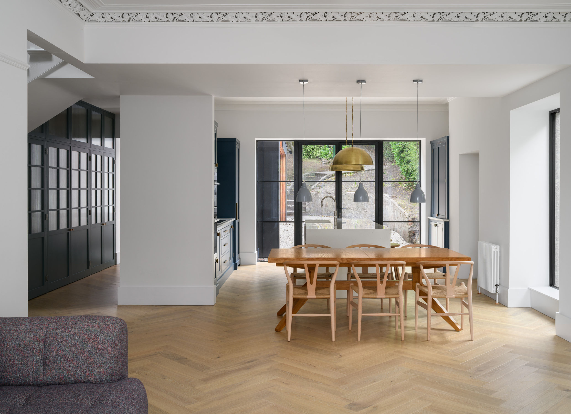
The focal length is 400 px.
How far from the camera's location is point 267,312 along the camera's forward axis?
4727 millimetres

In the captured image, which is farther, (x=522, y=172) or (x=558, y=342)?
(x=522, y=172)

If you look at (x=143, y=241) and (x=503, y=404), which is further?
(x=143, y=241)

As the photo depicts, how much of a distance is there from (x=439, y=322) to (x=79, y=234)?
212 inches

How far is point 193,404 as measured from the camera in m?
2.62

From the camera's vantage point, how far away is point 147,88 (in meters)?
4.64

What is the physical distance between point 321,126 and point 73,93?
431 centimetres

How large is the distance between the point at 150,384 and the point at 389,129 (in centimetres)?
634

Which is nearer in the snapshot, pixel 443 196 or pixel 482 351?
pixel 482 351

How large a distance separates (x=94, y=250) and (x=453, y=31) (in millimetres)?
6226

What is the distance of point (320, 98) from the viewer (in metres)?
7.38

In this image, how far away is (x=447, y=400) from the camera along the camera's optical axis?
2652 mm

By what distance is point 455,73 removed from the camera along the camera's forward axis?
13.3 ft

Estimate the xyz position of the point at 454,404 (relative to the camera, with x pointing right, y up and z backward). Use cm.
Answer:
(109, -128, -259)

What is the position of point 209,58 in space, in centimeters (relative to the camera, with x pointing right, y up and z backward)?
(-72, 141, -379)

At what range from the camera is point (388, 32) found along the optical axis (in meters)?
3.76

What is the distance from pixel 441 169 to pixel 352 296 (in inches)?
151

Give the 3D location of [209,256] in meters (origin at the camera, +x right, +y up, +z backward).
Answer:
(-0.96, -0.62, -5.03)

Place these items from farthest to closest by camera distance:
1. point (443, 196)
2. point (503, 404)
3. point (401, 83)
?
1. point (443, 196)
2. point (401, 83)
3. point (503, 404)

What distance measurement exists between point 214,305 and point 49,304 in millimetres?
2059

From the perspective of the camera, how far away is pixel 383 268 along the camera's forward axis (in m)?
5.03

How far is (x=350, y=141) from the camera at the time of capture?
305 inches

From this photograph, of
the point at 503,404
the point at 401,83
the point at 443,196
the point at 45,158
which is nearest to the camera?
the point at 503,404
